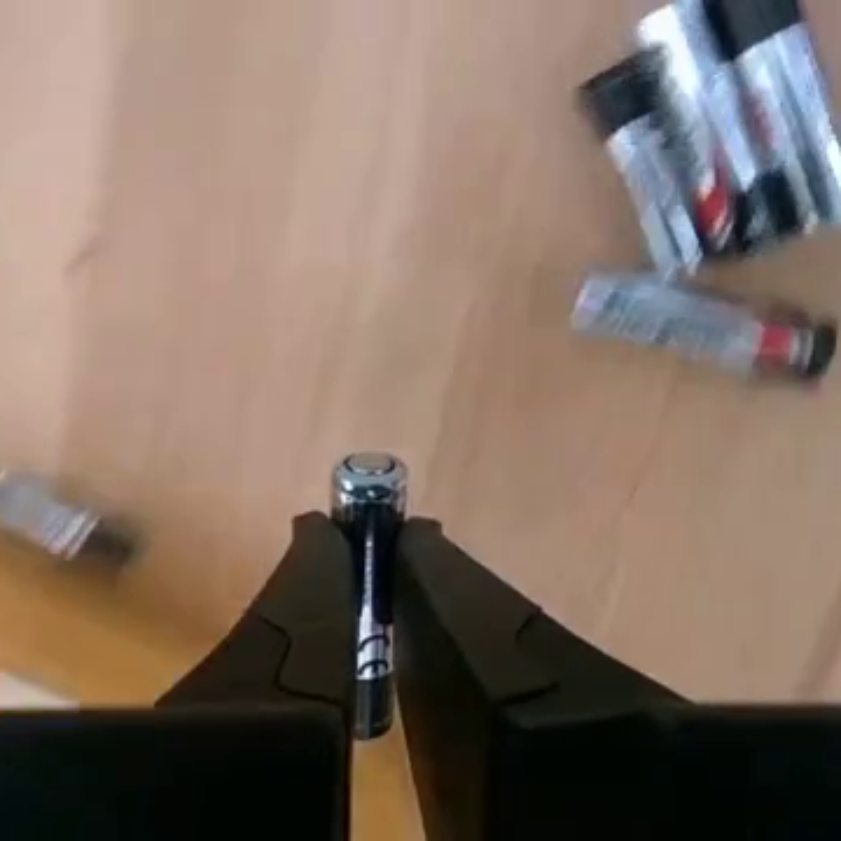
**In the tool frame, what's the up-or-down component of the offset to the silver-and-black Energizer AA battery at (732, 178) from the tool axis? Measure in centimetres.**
up by 5.1 cm

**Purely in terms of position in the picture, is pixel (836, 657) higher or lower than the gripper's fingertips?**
lower

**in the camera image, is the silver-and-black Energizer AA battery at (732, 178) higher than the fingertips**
yes

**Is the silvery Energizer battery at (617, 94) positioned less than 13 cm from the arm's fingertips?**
yes

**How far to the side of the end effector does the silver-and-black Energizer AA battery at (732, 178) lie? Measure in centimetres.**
right by 7.0 cm

